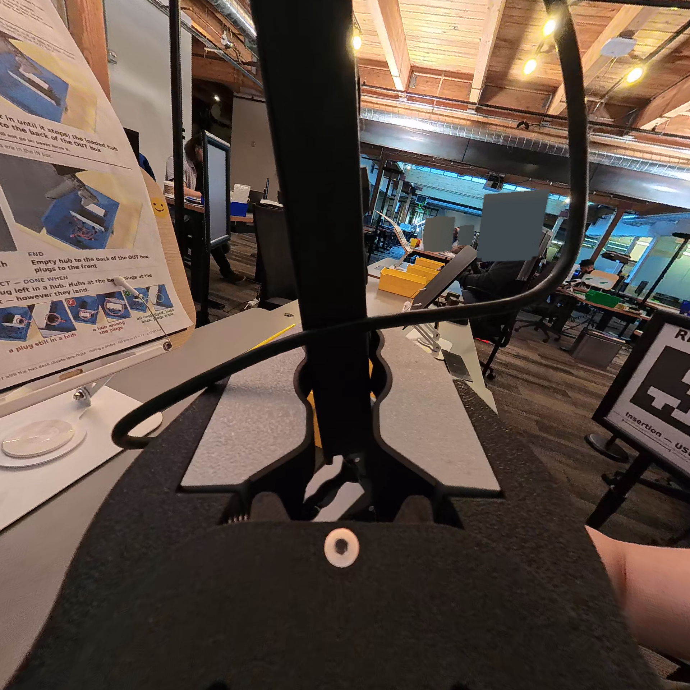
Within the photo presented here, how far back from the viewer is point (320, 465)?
429 millimetres

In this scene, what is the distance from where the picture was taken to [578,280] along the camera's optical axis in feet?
14.74

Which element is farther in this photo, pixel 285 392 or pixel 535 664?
pixel 285 392

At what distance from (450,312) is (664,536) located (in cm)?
224.8

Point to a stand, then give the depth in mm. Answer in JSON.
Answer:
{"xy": [74, 224], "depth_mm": 293}

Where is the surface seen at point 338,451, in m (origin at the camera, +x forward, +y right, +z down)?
(0.118, -0.003, 0.044)

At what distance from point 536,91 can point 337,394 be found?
22.432 feet

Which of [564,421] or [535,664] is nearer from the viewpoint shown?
[535,664]

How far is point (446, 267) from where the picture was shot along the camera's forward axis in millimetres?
1079

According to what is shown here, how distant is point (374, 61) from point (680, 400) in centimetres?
650.3

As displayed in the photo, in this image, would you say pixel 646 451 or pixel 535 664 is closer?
pixel 535 664

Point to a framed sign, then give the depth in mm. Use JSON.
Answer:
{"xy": [653, 392], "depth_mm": 650}

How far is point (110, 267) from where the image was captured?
1.066 feet

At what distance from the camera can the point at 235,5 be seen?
3.12 m

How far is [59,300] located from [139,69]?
5.75 metres

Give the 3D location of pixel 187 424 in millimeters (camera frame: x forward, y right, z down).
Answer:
(76, -41, 21)

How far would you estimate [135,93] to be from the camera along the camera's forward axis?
3.95 m

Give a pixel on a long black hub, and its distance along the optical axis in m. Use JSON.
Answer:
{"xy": [317, 187], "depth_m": 0.075}

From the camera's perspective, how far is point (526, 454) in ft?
0.23

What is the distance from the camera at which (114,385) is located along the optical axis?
483mm
